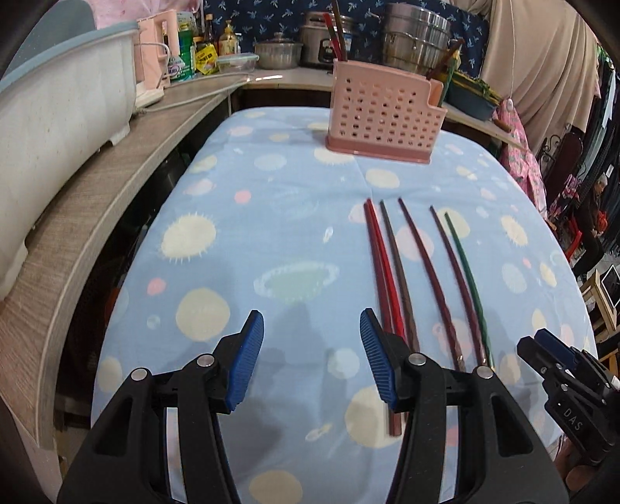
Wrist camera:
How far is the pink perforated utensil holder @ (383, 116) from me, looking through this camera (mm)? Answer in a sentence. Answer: The estimated depth of the pink perforated utensil holder @ (383, 116) from the camera is 299 mm.
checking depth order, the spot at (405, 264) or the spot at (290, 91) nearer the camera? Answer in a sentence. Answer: When the spot at (405, 264) and the spot at (290, 91) are compared by distance to the camera, the closer is the spot at (405, 264).
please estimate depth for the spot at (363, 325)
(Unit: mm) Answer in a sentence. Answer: Relative to the camera, the spot at (363, 325) sits at a depth of 119 mm.
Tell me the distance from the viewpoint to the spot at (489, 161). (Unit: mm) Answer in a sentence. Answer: The depth of the spot at (489, 161) is 432 mm.
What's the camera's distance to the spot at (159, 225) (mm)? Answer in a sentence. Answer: The spot at (159, 225) appears at a camera distance of 231 mm.
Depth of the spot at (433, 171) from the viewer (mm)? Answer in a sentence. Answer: Seen from the camera, the spot at (433, 171) lies at a depth of 341 mm.
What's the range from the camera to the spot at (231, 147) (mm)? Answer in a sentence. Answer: The spot at (231, 147) is at a depth of 338 mm.
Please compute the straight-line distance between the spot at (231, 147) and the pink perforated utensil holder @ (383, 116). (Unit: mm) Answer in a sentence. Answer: The spot at (231, 147) and the pink perforated utensil holder @ (383, 116) sit about 239 mm from each other.
